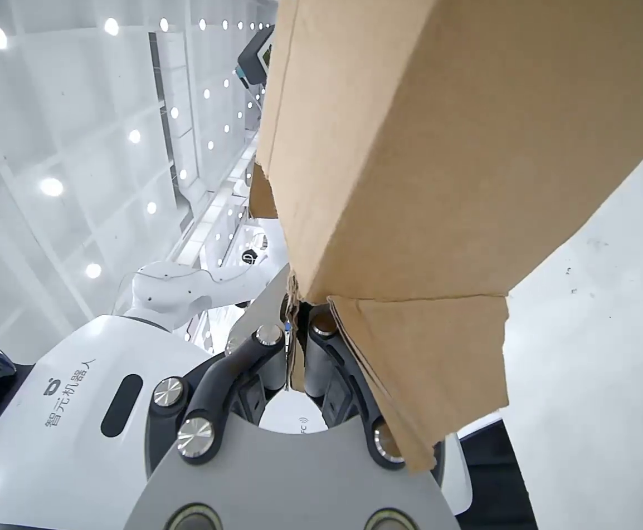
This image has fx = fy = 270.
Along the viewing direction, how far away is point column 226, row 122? 5.08 metres.
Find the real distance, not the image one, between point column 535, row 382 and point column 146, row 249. 4.50 metres.
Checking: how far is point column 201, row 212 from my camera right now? 5.03 metres.
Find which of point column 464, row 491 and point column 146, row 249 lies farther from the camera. Point column 146, row 249.
